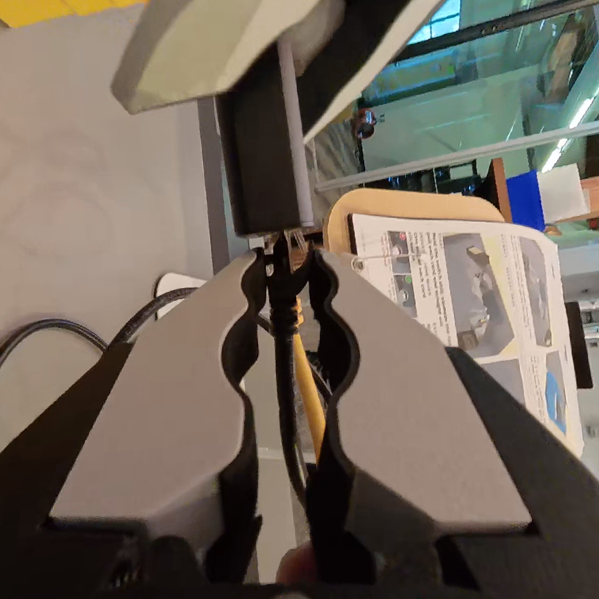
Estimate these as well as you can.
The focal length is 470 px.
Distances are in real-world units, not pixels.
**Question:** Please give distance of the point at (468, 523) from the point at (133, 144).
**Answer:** 426 millimeters

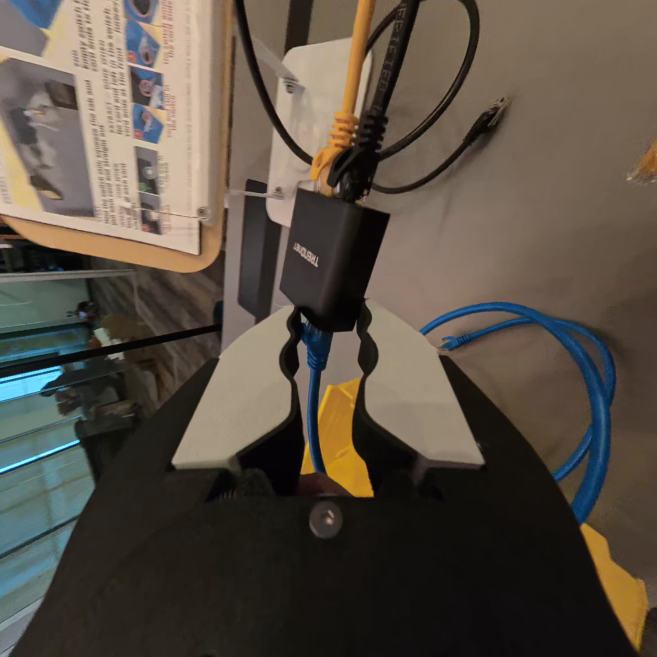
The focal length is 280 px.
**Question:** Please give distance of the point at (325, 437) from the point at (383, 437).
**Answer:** 342 millimeters

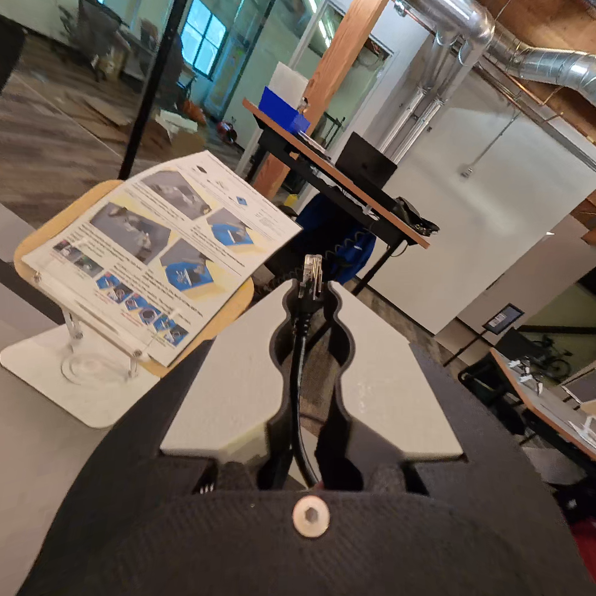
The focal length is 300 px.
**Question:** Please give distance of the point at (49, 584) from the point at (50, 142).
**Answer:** 3513 millimeters

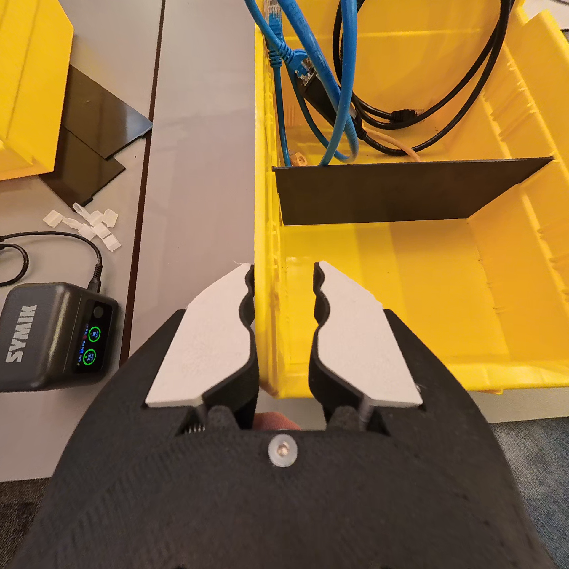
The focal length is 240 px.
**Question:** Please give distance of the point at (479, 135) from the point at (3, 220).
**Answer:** 491 millimeters

